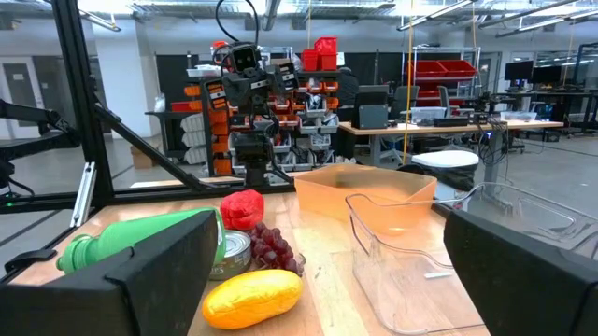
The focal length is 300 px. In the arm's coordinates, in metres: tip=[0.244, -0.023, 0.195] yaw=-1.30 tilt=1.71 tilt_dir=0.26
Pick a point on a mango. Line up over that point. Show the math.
Mango: pixel (258, 294)
Where the gripper would land: below the picture
Offset right in the picture ≈ -0.060 m
Offset up in the picture ≈ 0.186 m
Picture right, in the arm's axes = (cos(yaw), sin(yaw)) = (cos(-1.30), sin(-1.30)) = (0.267, -0.964)
Picture up, in the arm's axes = (-sin(yaw), cos(yaw)) = (0.964, 0.267)
Move = offset right × picture right + offset up × picture up = -0.060 × (0.267, -0.964) + 0.186 × (0.964, 0.267) = (0.163, 0.108) m
New position = tip + move = (0.244, -0.023) + (0.163, 0.108) = (0.407, 0.085) m
Distance to move = √(0.163² + 0.108²) = 0.196 m
Lined up before moving (within 0.02 m)? 0.196 ≥ 0.02, so no
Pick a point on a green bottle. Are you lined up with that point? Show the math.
Green bottle: pixel (90, 248)
Where the gripper would land: below the picture
Offset right in the picture ≈ -0.256 m
Offset up in the picture ≈ 0.214 m
Picture right, in the arm's axes = (cos(yaw), sin(yaw)) = (cos(-1.30), sin(-1.30)) = (0.267, -0.964)
Picture up, in the arm's axes = (-sin(yaw), cos(yaw)) = (0.964, 0.267)
Move = offset right × picture right + offset up × picture up = -0.256 × (0.267, -0.964) + 0.214 × (0.964, 0.267) = (0.138, 0.304) m
New position = tip + move = (0.244, -0.023) + (0.138, 0.304) = (0.382, 0.281) m
Distance to move = √(0.138² + 0.304²) = 0.334 m
Lined up (within 0.02 m)? 0.334 ≥ 0.02, so no
